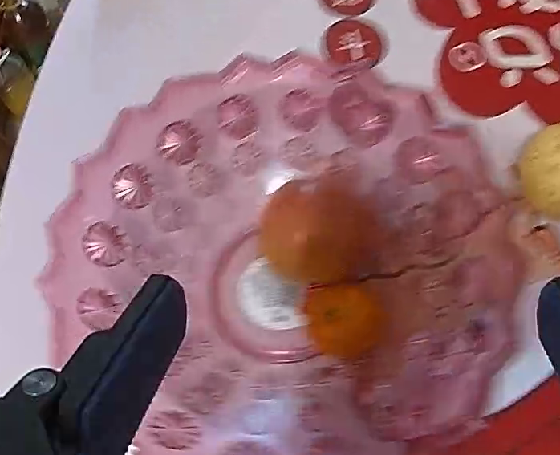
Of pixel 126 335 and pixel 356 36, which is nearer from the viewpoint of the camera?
pixel 126 335

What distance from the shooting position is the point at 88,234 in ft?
0.98

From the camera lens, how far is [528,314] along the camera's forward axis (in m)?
0.29

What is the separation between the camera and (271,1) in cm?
43.7

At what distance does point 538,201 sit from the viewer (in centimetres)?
29.4

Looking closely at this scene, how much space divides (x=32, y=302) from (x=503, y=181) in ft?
1.20

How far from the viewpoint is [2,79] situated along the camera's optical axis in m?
1.23

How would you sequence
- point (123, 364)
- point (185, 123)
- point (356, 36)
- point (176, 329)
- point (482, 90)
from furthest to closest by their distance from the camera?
point (356, 36)
point (482, 90)
point (185, 123)
point (176, 329)
point (123, 364)

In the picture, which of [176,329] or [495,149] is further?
[495,149]

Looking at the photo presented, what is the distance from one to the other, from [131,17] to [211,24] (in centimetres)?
9.2

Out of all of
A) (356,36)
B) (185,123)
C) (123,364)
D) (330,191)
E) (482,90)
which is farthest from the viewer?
(356,36)

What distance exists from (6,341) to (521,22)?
523 millimetres

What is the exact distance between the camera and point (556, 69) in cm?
36.8

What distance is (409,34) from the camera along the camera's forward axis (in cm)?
40.0

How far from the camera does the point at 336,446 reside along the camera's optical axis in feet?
0.80

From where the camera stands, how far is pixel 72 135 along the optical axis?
400mm

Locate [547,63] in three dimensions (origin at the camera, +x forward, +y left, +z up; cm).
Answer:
(37.1, -23.4, 14.0)

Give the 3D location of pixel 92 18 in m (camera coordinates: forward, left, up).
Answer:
(0.461, 0.205, 0.210)

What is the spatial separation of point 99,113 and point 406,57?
0.889 ft

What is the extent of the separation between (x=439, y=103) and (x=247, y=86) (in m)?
0.15

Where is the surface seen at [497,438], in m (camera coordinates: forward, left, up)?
(0.268, -0.128, -0.137)

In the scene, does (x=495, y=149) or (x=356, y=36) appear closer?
(x=495, y=149)

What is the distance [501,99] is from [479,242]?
16.4cm
